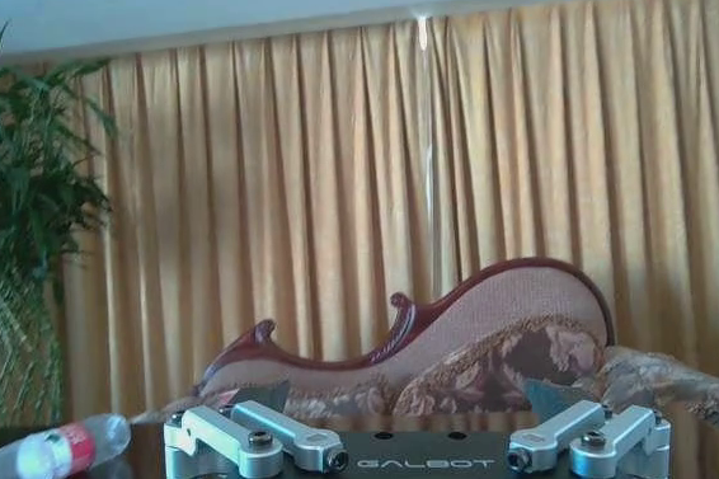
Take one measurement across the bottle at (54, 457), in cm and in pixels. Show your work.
True size ≈ 6.0 cm
Opposite edges: (44, 432), (62, 478)
Size in the image = sqrt((62 - 44)^2 + (478 - 432)^2) = 49 px
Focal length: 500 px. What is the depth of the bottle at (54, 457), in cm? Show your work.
Distance = focal length * true size / size in the image = 500 * 6.0 / 49 = 61.2 cm
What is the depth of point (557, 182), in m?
2.500
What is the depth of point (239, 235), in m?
2.643
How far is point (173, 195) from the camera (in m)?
2.675
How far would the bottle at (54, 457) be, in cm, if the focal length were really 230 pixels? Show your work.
Distance = focal length * true size / size in the image = 230 * 6.0 / 49 = 28.2 cm
